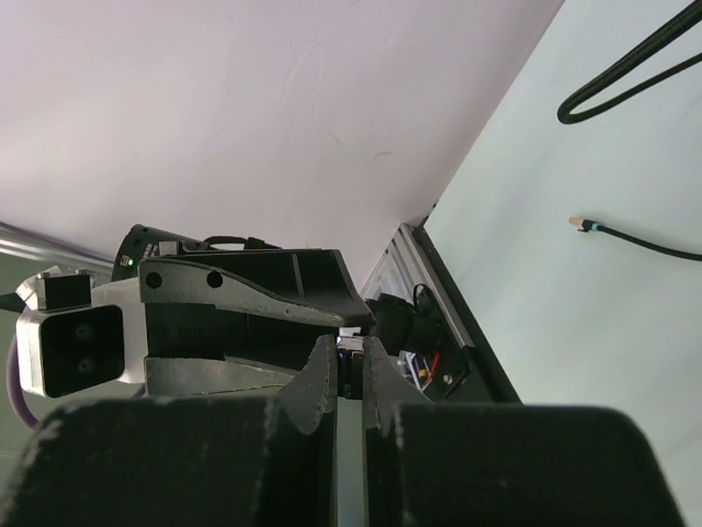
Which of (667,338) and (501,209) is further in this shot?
(501,209)

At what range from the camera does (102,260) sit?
872mm

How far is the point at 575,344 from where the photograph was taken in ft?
1.57

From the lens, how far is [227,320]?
211 millimetres

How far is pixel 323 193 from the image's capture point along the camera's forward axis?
0.85m

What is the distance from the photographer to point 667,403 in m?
0.38

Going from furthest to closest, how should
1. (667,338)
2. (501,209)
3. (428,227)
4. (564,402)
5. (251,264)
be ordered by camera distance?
1. (428,227)
2. (501,209)
3. (564,402)
4. (667,338)
5. (251,264)

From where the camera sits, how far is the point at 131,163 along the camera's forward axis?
0.76m

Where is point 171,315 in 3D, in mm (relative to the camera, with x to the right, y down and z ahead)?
(-92, 25, 214)

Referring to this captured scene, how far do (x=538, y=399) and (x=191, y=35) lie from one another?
711 mm

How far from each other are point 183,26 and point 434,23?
0.40 m

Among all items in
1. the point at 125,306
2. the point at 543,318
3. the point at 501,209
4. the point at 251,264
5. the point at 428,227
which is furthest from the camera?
the point at 428,227

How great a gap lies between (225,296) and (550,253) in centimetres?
47.5

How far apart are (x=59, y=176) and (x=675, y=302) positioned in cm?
92.4

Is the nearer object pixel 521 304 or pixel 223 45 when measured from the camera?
pixel 521 304

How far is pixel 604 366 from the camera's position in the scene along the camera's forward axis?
1.438ft

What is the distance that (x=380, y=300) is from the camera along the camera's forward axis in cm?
66.3

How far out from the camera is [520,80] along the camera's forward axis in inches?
28.39

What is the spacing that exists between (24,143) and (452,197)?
75.2 cm

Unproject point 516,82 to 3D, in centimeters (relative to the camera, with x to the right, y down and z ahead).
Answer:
(27.4, -31.3, 72.9)

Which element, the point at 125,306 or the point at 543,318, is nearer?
the point at 125,306

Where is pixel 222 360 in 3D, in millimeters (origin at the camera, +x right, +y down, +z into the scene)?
(-64, 45, 206)

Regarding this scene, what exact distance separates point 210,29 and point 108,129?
0.25m
